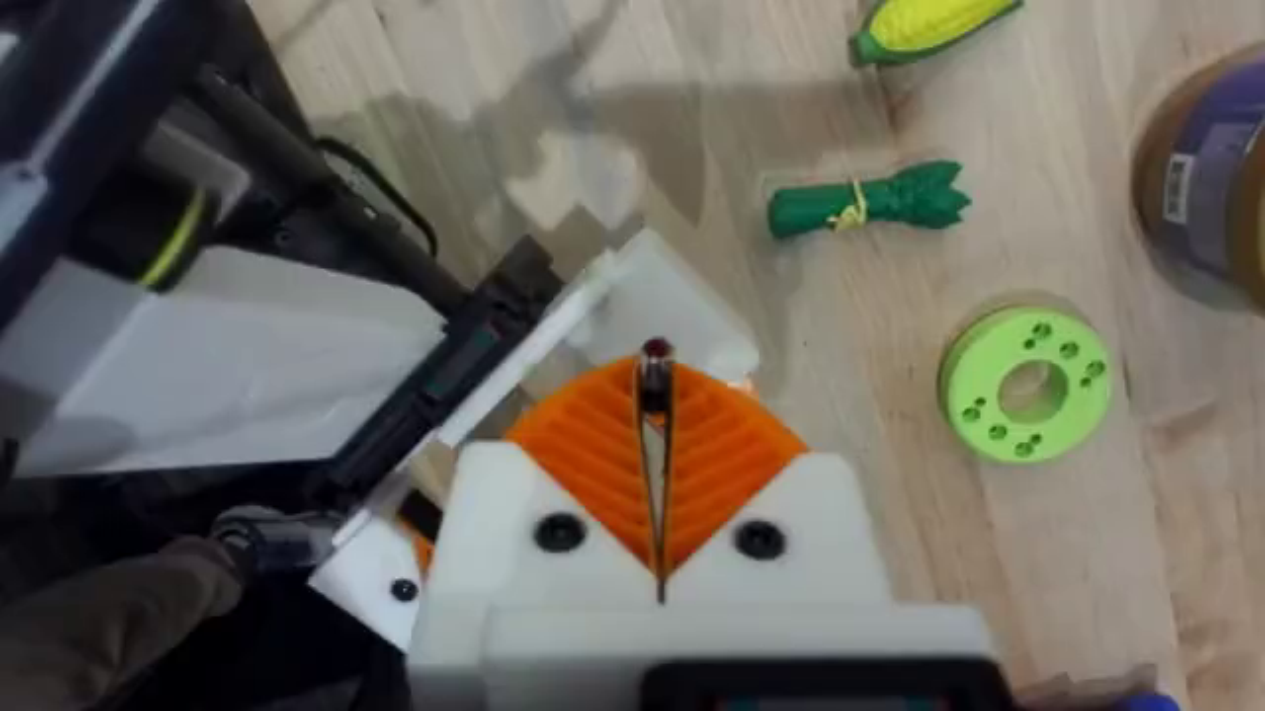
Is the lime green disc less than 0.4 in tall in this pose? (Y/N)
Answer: N
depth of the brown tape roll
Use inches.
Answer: 12.7 in
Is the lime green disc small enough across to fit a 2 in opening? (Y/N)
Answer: N
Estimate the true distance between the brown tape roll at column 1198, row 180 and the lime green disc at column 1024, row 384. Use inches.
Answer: 5.3 in
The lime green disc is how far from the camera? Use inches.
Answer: 16.2 in
